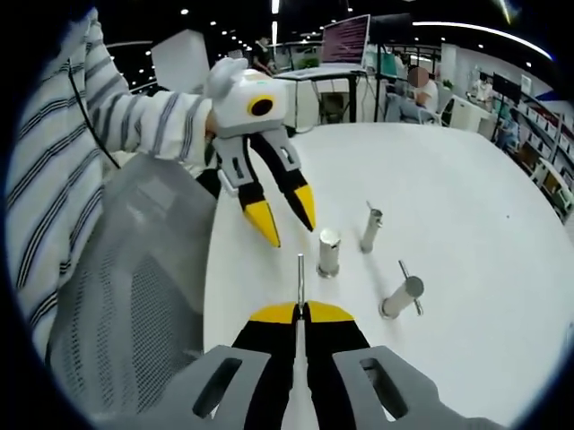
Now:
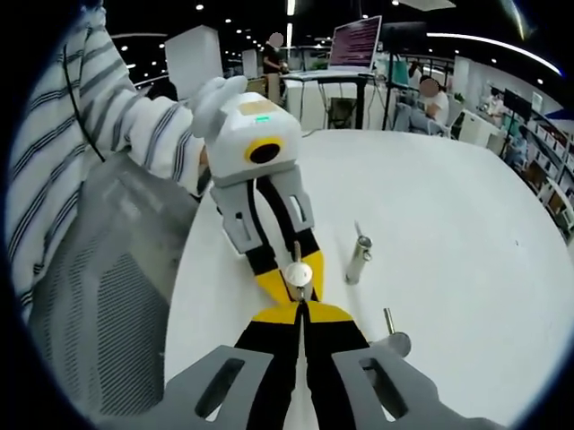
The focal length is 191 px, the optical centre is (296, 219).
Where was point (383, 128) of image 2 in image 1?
[375, 119]
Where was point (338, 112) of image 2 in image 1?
[329, 105]
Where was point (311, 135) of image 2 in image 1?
[309, 132]
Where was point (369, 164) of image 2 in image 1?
[368, 154]
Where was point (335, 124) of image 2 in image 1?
[328, 117]
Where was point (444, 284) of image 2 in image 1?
[444, 250]
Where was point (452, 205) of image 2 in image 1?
[445, 185]
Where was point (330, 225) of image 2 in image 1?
[341, 207]
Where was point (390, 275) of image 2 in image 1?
[397, 244]
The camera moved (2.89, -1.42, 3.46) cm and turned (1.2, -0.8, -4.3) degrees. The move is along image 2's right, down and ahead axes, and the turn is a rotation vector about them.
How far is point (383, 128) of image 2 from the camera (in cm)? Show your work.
Match in image 1: (375, 119)
Lens distortion: too large to triangulate
Depth ≈ 168.4 cm
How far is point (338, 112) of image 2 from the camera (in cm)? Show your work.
Match in image 1: (329, 105)
Lens distortion: too large to triangulate
Depth ≈ 195.6 cm
